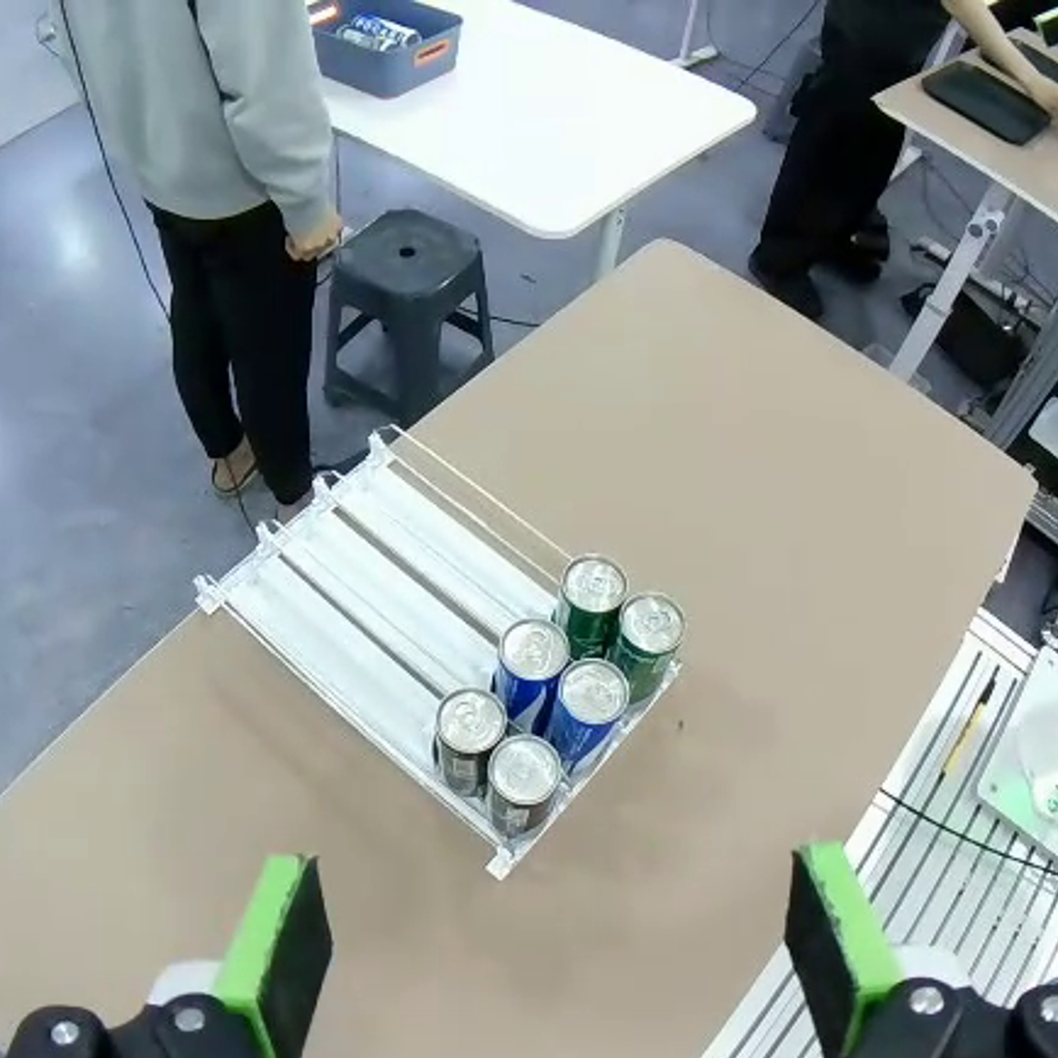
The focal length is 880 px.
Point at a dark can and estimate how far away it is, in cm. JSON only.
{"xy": [591, 583], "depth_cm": 67.5}
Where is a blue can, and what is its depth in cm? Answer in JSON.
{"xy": [591, 695], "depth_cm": 63.0}
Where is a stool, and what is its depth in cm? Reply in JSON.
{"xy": [405, 274], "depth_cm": 168.9}
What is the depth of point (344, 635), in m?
0.777
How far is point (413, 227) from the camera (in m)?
1.756
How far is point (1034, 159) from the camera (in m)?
1.491
